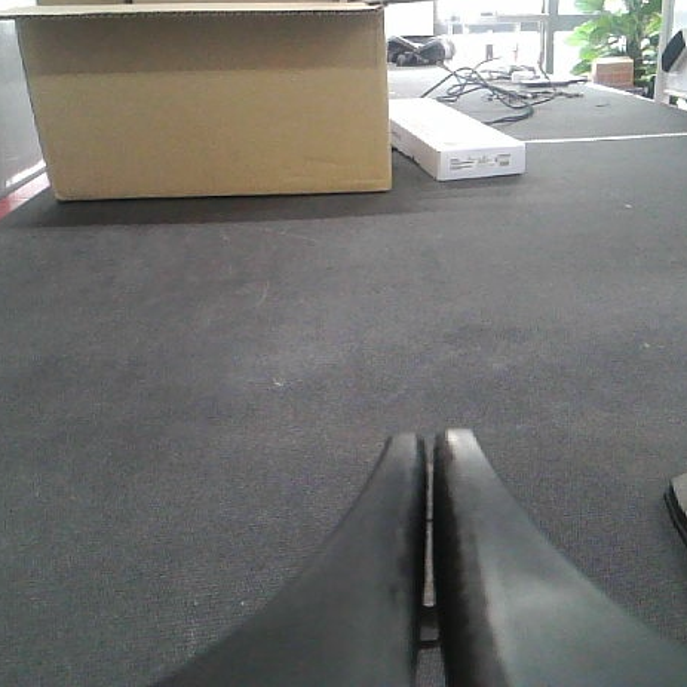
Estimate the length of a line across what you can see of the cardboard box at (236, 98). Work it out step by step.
True span ≈ 45.7 cm
Edge pixels: (31, 104), (385, 95)
Span in the image = √((385 - 31)² + (104 - 95)²) = 354 px
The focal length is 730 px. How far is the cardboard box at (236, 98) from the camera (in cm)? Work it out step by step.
Depth = focal length · true span / span in the image = 730 · 45.7 / 354 = 94.2 cm
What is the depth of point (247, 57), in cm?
95.5
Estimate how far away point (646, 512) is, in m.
0.388
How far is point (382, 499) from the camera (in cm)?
9.9
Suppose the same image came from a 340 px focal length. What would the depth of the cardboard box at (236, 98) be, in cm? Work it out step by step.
Depth = focal length · true span / span in the image = 340 · 45.7 / 354 = 43.9 cm
